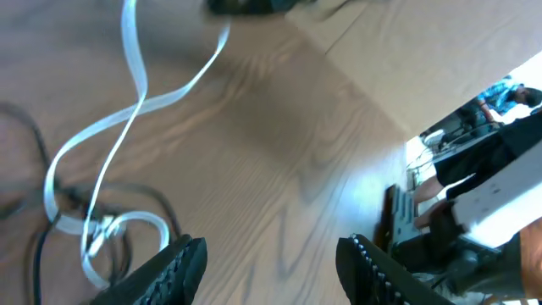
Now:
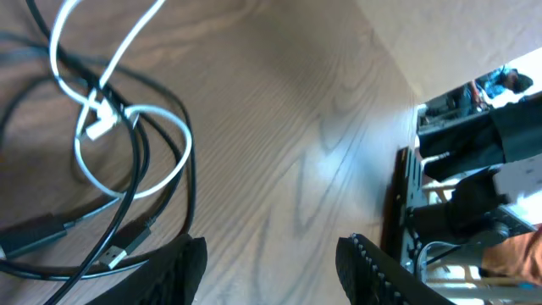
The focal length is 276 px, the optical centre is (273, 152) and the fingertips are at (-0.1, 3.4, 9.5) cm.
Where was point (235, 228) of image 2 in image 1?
[224, 278]
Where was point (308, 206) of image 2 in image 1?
[291, 252]
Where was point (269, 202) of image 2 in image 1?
[254, 253]
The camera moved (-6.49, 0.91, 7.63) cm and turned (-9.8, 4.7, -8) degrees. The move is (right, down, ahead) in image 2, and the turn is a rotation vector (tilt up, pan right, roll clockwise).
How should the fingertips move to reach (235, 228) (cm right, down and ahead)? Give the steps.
Same point in image 1: (224, 278)
Lens distortion: small
Corrected for the turn = (224, 278) rotated by (9.8, -4.7, 8) degrees = (191, 218)
Parallax in x = 191 - 235 = -44 px
Pixels from centre = 191 - 273 = -82 px
Depth = (focal length * move right - pixels from centre * move ahead) / parallax = (276 * (-6.49) - (-82) * 7.63) / (-44) = (-1791.24 - (-625.66)) / (-44) = -1165.58 / (-44) = 26.5 cm
Right of the camera = (x - centre x) * depth / focal length = (235 - 273) * 26.5 / 276 = -3.6 cm
Down from the camera = (y - centre y) * depth / focal length = (228 - 152) * 26.5 / 276 = 7.3 cm
Offset = (right, down, depth) - fingertips = (-3.6, 7.3, 26.5) - (-0.1, 3.4, 9.5) = (-3.5, 3.9, 17.0) cm
Is that point where the fingertips would close? no
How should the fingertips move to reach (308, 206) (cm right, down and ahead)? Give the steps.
Same point in image 1: (291, 252)
Lens distortion: small
Corrected for the turn = (291, 252) rotated by (9.8, -4.7, 8) degrees = (258, 201)
Parallax in x = 258 - 308 = -50 px
Pixels from centre = 258 - 273 = -15 px
Depth = (focal length * move right - pixels from centre * move ahead) / parallax = (276 * (-6.49) - (-15) * 7.63) / (-50) = (-1791.24 - (-114.45)) / (-50) = -1676.79 / (-50) = 33.5 cm
Right of the camera = (x - centre x) * depth / focal length = (308 - 273) * 33.5 / 276 = 4.2 cm
Down from the camera = (y - centre y) * depth / focal length = (206 - 152) * 33.5 / 276 = 6.6 cm
Offset = (right, down, depth) - fingertips = (4.2, 6.6, 33.5) - (-0.1, 3.4, 9.5) = (4.3, 3.2, 24.0) cm
Is that point where the fingertips would close? no
